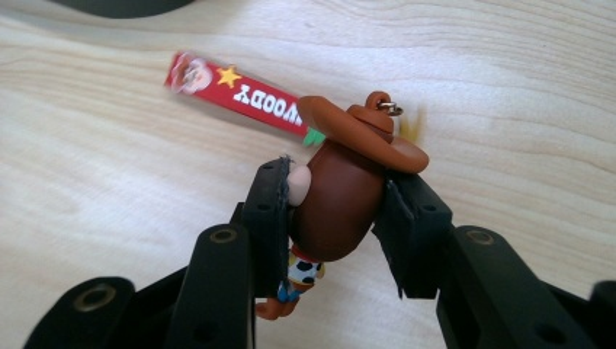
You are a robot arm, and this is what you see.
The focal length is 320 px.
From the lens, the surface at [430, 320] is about 161 mm away.
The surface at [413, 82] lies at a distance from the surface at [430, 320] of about 121 mm.
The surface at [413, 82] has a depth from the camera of 157 mm.
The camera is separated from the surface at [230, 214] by 159 mm.
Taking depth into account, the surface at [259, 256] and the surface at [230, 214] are 88 mm apart.
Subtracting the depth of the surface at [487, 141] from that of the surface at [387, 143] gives -69 mm.
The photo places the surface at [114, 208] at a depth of 159 mm.
